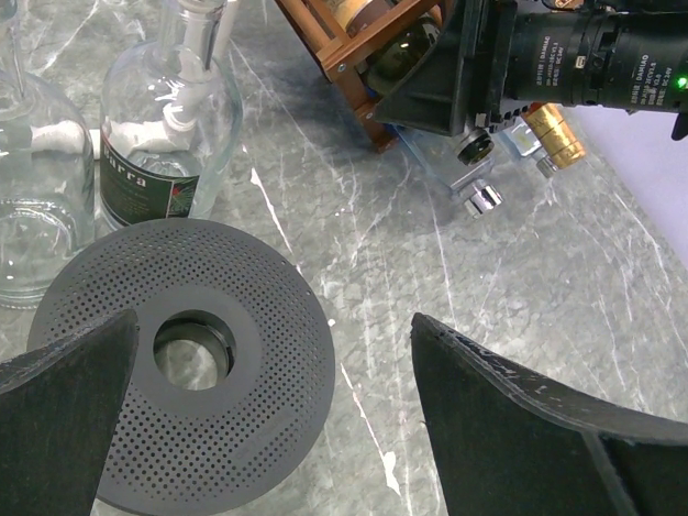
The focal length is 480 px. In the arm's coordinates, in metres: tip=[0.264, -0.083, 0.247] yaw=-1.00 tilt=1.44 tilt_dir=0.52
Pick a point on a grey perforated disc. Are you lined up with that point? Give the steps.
Grey perforated disc: pixel (210, 445)
Spot straight below the gripper: (188, 432)
Offset right in the picture ≈ 0.014 m
Offset up in the picture ≈ -0.006 m
Picture right, in the arm's axes = (cos(yaw), sin(yaw)) = (cos(-1.00), sin(-1.00)) = (0.540, -0.841)
Picture up, in the arm's axes = (-sin(yaw), cos(yaw)) = (0.841, 0.540)
Move = offset right × picture right + offset up × picture up = 0.014 × (0.540, -0.841) + (-0.006) × (0.841, 0.540) = (0.003, -0.015) m
Target = tip + move = (0.264, -0.083) + (0.003, -0.015) = (0.267, -0.098) m
Distance to move = √(0.003² + (-0.015)²) = 0.015 m
Lined up (within 0.02 m)? 0.015 < 0.02, so yes
